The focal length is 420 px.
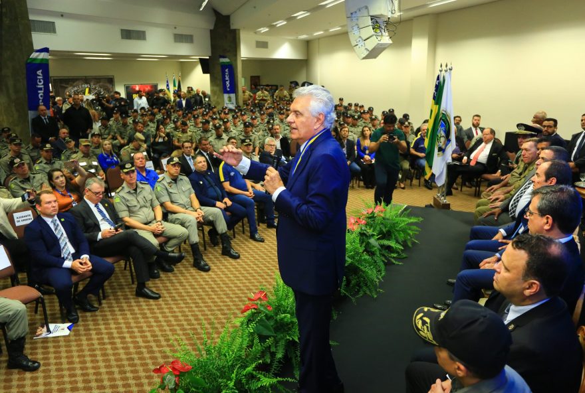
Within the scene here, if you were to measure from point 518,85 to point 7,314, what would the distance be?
10.3m

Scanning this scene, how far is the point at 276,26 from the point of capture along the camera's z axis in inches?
550

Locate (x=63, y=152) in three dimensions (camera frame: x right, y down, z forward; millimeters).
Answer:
(-3698, -714, 6715)

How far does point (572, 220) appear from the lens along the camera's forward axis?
2234mm

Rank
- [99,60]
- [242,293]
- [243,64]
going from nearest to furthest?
[242,293], [99,60], [243,64]

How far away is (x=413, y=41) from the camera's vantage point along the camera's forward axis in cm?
1216

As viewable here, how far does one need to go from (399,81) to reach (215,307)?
1206cm

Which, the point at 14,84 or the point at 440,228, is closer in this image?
the point at 440,228

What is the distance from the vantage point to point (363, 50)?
654cm

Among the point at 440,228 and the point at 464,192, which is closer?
the point at 440,228

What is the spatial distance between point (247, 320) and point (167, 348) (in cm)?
93

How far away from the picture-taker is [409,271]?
376cm

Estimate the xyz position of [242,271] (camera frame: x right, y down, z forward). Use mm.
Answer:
(-547, 823, 4535)

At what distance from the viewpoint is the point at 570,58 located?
831cm

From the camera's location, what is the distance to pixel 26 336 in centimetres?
333

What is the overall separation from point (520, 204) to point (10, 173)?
5805 mm

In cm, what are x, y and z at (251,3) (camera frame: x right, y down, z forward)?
(-113, -535, 1152)

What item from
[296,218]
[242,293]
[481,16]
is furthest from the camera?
[481,16]

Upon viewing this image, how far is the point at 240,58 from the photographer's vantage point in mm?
14141

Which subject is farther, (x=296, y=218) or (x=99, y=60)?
(x=99, y=60)

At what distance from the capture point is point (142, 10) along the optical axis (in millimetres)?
11883

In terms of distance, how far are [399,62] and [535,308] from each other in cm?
1339

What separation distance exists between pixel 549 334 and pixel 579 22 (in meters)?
8.81
